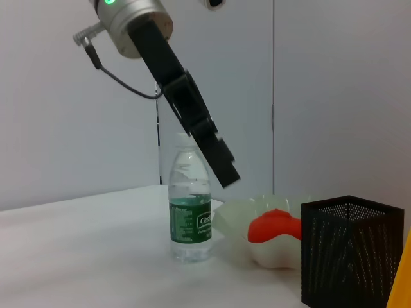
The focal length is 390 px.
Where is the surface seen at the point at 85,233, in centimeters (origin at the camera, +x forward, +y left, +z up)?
(67.2, 21.4, -13.6)

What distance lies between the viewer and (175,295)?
1.489 feet

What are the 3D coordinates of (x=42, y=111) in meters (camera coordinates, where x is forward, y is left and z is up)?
(0.865, 0.368, 0.096)

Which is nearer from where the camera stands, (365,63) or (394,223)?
(394,223)

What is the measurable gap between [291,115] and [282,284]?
31.1 centimetres

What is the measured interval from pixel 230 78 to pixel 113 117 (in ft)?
1.089

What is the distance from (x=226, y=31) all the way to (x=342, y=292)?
564 millimetres

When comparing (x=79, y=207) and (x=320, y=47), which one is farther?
(x=79, y=207)

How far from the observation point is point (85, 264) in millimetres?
548

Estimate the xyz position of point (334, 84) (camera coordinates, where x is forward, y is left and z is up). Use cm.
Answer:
(60.3, -19.3, 10.9)

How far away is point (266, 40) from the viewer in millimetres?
703

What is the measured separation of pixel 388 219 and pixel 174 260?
0.300 metres

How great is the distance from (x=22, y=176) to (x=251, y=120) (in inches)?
20.34

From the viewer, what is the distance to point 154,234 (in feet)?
2.156

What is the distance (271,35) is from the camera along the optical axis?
69.2 centimetres

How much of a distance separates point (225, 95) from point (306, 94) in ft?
0.679

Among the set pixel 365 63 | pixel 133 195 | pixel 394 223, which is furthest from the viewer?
pixel 133 195

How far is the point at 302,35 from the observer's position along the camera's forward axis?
64.0 centimetres

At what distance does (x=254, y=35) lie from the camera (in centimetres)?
72.4

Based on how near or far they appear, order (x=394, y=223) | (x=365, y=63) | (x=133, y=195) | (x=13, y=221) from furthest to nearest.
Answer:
(x=133, y=195) > (x=13, y=221) > (x=365, y=63) > (x=394, y=223)

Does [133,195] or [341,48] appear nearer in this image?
[341,48]

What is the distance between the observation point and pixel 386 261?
376 mm

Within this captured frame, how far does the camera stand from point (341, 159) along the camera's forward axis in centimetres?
61.0
